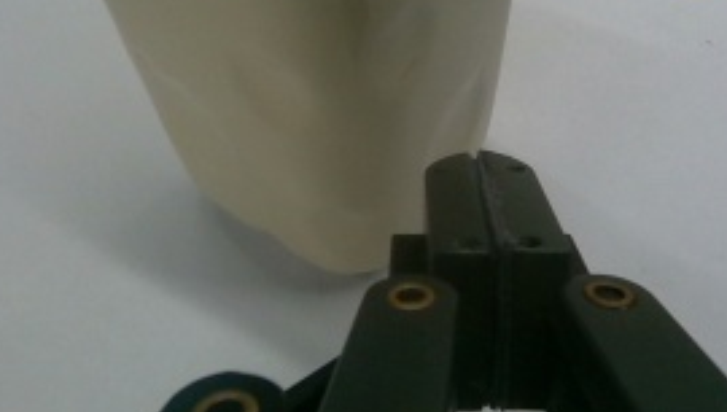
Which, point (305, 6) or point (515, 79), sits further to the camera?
point (515, 79)

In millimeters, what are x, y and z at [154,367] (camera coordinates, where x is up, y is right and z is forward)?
(-44, -57, 170)

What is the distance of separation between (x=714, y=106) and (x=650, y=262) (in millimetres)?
81

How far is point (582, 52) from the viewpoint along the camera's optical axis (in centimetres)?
23.4

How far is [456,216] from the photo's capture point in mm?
88

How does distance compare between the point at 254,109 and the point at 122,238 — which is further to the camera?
the point at 122,238

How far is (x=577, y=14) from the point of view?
0.25m

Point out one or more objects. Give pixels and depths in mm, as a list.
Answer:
- cream square cup (297, 49): 104 mm

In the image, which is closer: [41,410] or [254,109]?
[254,109]

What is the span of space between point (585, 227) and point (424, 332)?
0.453 ft

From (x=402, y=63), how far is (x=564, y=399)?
0.07 metres

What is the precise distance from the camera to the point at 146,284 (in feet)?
0.61

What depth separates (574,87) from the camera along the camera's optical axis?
0.730 feet

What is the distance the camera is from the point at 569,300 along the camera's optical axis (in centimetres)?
6.9

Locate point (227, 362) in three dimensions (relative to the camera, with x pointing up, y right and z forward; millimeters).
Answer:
(-43, -37, 170)

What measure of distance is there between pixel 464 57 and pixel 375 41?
0.086ft

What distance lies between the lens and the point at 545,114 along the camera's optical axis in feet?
0.71

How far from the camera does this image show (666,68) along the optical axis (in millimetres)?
226
